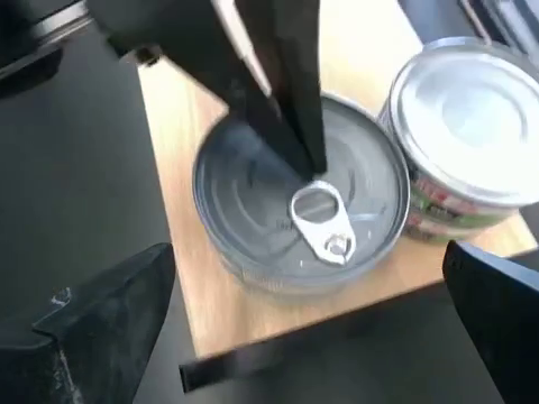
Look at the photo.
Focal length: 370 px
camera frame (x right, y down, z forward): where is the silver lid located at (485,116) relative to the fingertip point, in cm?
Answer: (8.1, -5.8, 5.5)
